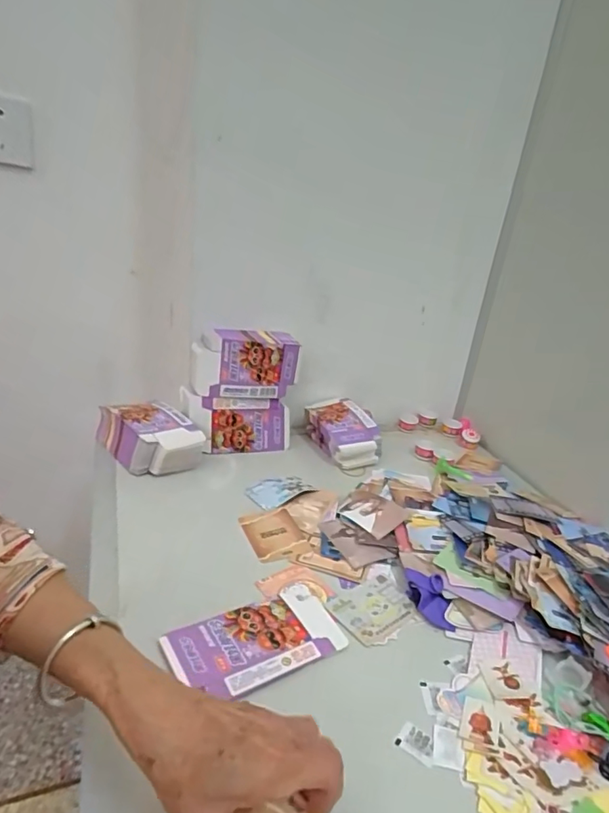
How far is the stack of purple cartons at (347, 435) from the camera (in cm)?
82.1
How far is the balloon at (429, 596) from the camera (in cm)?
52.0
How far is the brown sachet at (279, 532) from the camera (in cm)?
59.6
